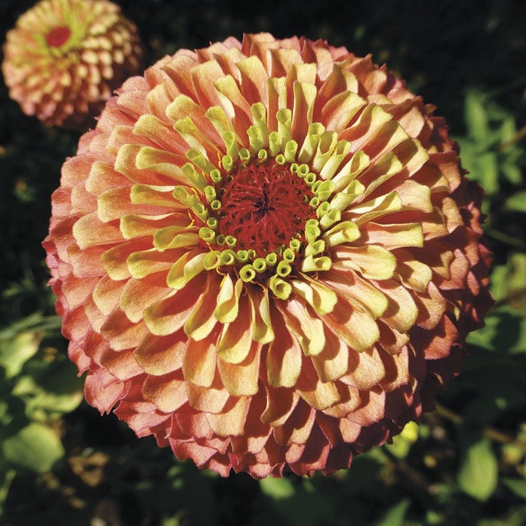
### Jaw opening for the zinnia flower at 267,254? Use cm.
7.3 centimeters.

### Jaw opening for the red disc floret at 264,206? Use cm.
1.5 centimeters.

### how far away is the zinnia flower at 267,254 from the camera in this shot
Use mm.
129 millimeters.

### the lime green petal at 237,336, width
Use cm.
0.5 centimeters.

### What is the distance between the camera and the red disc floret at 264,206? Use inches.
5.2 inches.

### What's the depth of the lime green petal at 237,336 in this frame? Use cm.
12.0 centimeters.

